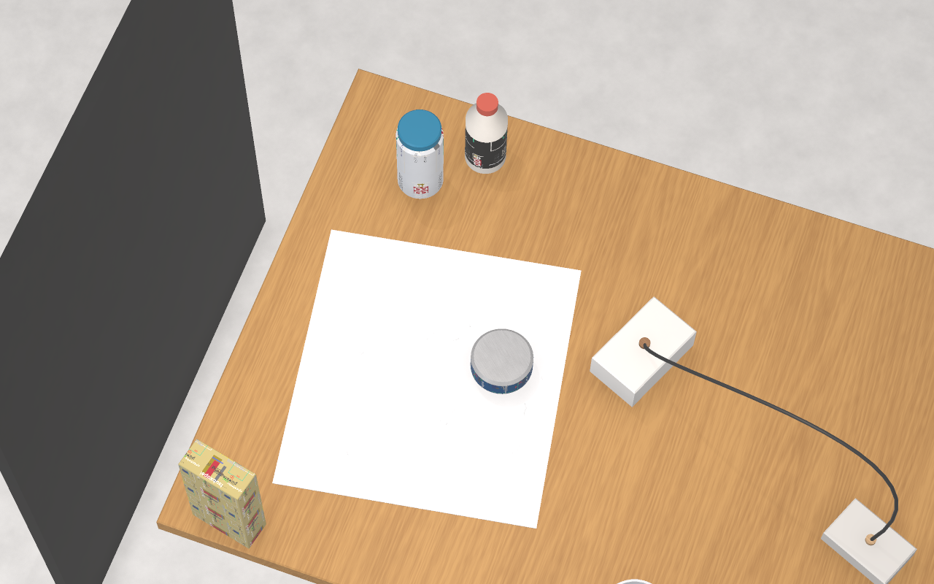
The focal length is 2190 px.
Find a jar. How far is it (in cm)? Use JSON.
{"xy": [419, 154], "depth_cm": 298.9}
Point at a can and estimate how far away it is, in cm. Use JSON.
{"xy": [501, 361], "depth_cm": 295.7}
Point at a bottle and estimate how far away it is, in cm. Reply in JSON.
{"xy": [486, 134], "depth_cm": 303.0}
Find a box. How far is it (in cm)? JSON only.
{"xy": [222, 493], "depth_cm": 272.6}
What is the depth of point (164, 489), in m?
3.568
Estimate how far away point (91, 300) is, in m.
2.982
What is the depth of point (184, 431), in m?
3.613
